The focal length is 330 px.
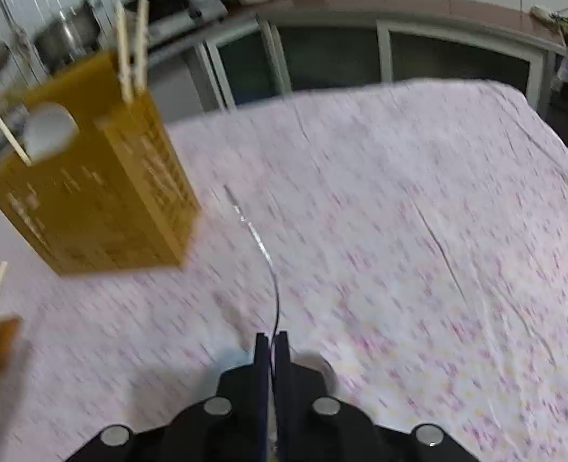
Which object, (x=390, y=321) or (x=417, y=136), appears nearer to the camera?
(x=390, y=321)

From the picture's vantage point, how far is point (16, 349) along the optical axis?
22.5 centimetres

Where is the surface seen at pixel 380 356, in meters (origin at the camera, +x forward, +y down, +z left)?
(0.176, 0.071, -0.056)

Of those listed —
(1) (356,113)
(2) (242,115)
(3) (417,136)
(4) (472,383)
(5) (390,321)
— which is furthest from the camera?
(2) (242,115)

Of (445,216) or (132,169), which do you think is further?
(445,216)

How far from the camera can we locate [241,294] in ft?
0.741

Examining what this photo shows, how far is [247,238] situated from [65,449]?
0.218 metres

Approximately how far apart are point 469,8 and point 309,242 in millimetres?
1147

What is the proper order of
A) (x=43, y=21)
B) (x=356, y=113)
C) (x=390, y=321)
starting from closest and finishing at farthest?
1. (x=390, y=321)
2. (x=356, y=113)
3. (x=43, y=21)

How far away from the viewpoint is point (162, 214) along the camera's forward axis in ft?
0.773

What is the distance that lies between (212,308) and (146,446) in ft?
0.525

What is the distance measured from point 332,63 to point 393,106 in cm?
94.9

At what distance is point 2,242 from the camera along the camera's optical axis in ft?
1.172

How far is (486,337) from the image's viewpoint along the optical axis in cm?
16.6

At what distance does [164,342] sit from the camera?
210mm

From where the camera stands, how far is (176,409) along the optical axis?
0.175 meters

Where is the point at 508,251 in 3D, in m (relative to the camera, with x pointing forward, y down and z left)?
(0.202, 0.012, -0.163)

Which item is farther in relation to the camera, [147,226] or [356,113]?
[356,113]

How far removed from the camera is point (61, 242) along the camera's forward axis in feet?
0.793

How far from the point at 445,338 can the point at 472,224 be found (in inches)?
3.90

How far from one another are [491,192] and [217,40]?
1.148 m

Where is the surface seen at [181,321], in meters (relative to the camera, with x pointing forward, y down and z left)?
(0.220, 0.063, 0.072)

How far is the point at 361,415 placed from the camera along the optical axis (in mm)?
72
